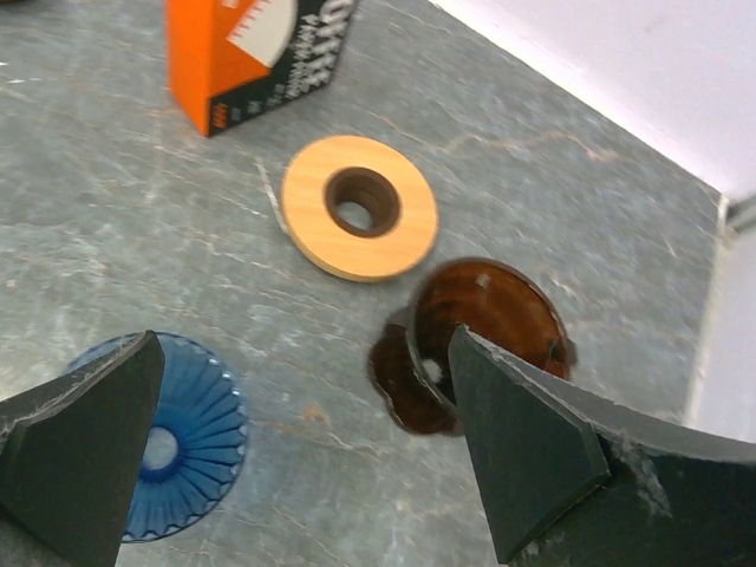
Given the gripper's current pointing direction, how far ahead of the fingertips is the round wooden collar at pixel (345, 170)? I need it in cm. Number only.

23.0

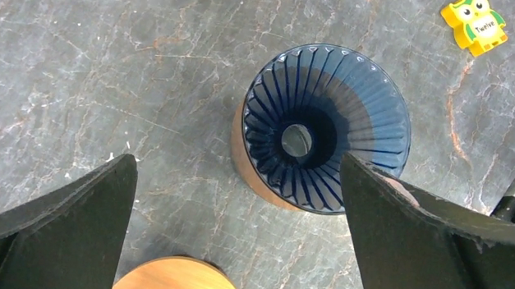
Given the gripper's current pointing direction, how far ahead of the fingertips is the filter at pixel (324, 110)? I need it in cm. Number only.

8.0

